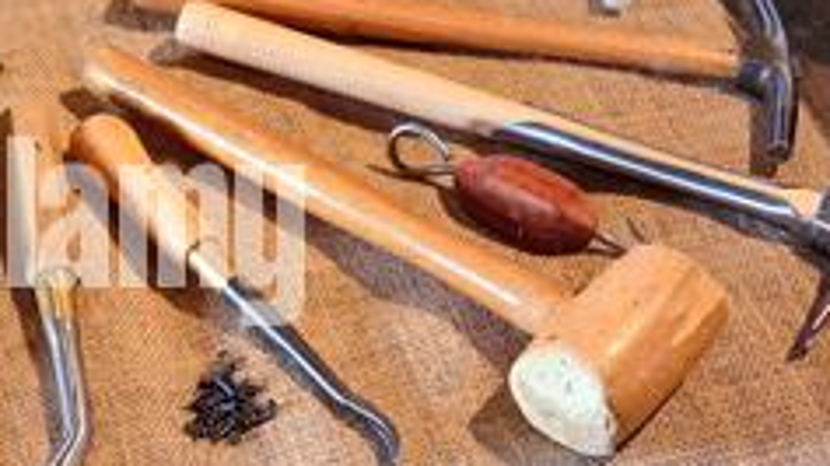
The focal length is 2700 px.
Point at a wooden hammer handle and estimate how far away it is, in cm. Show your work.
Position in the image: (443, 99)
Edges: (176, 22), (814, 204)
Apparent size = √((814 − 176)² + (204 − 22)²) = 663 px
Physical size ≈ 27.5 cm
Depth = focal length × physical size / apparent size = 2700 × 27.5 / 663 = 112.0 cm
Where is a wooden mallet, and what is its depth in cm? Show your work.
Position in the image: (569, 338)
Edges: (92, 64), (681, 380)
Apparent size = √((681 − 92)² + (380 − 64)²) = 668 px
Physical size ≈ 24.7 cm
Depth = focal length × physical size / apparent size = 2700 × 24.7 / 668 = 99.8 cm
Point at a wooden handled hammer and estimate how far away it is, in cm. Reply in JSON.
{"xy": [569, 141], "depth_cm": 109.2}
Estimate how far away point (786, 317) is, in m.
1.053
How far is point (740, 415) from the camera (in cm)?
102.2
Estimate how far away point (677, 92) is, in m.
1.147
